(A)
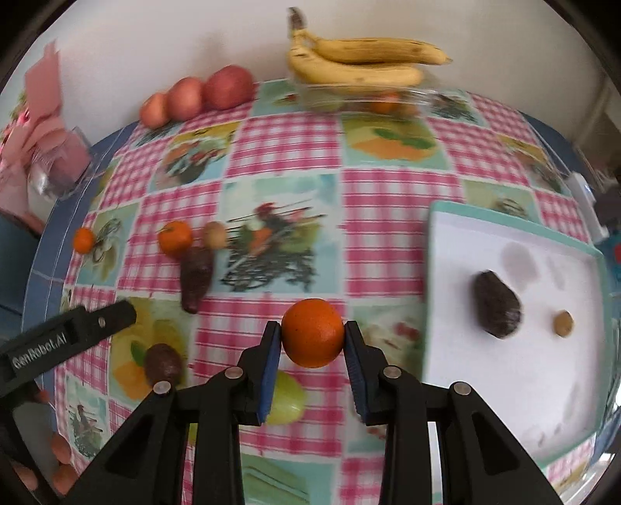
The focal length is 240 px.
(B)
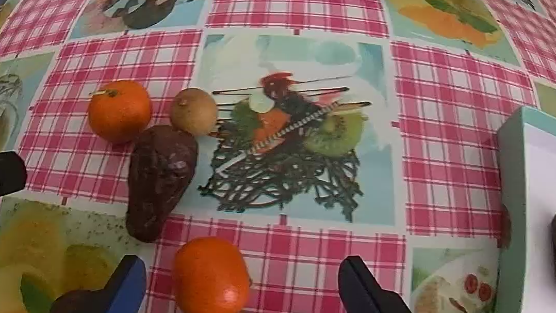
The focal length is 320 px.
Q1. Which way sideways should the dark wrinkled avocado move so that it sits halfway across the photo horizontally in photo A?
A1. left

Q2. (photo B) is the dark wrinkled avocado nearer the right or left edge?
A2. left

